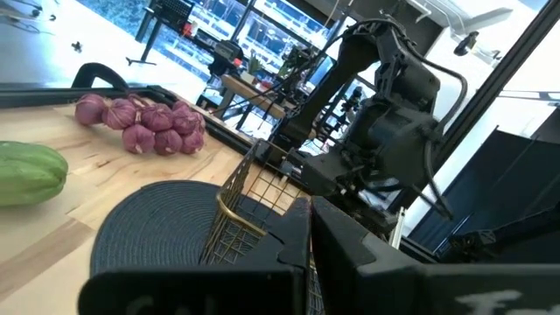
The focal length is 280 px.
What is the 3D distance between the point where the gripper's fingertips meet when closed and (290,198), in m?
0.567

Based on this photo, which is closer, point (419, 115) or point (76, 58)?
point (419, 115)

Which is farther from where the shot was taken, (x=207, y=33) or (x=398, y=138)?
(x=207, y=33)

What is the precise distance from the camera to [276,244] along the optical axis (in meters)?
0.068

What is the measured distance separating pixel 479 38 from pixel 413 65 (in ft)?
15.992

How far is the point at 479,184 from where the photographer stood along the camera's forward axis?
10.184 feet

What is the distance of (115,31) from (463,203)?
5284mm

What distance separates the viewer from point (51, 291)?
22.6 centimetres

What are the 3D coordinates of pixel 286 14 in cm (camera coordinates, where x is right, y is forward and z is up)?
(5.4, 393.7, 203.7)

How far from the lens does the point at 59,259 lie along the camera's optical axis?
25.1 centimetres

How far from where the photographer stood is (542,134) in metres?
2.926

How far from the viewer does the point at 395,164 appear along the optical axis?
320 mm

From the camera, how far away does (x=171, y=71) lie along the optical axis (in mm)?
4193

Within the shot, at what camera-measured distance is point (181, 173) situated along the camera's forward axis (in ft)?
1.635

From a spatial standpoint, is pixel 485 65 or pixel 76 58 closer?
pixel 76 58

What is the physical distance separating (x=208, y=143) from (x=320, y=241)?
2.119ft

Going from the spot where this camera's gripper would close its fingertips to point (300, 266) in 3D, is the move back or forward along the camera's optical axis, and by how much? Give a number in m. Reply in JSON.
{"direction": "back", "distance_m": 0.054}

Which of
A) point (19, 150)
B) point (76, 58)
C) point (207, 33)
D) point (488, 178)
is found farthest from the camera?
point (207, 33)

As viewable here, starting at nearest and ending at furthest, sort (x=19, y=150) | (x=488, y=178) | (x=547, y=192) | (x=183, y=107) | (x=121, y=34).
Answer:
1. (x=19, y=150)
2. (x=183, y=107)
3. (x=547, y=192)
4. (x=488, y=178)
5. (x=121, y=34)

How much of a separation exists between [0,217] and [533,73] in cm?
447.6

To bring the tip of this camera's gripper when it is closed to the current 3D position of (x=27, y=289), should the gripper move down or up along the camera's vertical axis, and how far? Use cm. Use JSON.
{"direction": "down", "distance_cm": 8.2}

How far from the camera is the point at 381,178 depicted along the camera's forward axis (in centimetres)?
36.1

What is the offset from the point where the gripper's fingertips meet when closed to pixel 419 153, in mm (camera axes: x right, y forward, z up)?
(144, 209, 27)

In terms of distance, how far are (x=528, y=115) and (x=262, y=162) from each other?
12.343 ft

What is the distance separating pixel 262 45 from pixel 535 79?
3347 mm

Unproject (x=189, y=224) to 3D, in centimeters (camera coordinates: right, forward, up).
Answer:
(-12.9, 39.0, -8.8)

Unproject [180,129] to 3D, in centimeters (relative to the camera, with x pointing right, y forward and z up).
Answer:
(-19.3, 53.5, 5.7)
